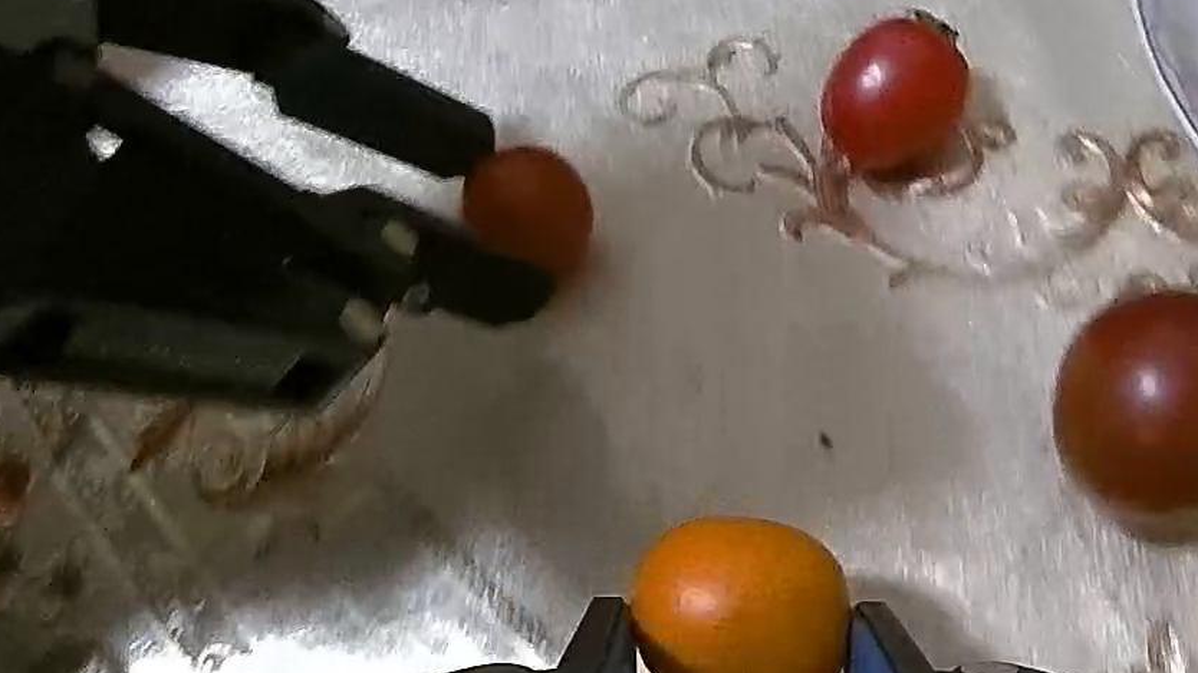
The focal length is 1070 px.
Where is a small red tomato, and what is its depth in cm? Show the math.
Pixel: (897, 85)
Edges: (822, 116), (969, 70)
Size in the image = sqrt((969 - 822)**2 + (116 - 70)**2) = 154 px
True size ~ 3.4 cm
Distance from the camera = focal length * true size / size in the image = 1070 * 3.4 / 154 = 23.6 cm
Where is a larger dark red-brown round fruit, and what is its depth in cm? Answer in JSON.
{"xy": [1168, 396], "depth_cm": 16.5}
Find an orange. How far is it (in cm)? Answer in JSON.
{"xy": [737, 603], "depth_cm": 13.2}
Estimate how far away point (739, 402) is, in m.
0.219
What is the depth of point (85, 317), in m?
0.109
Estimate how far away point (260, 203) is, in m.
0.142
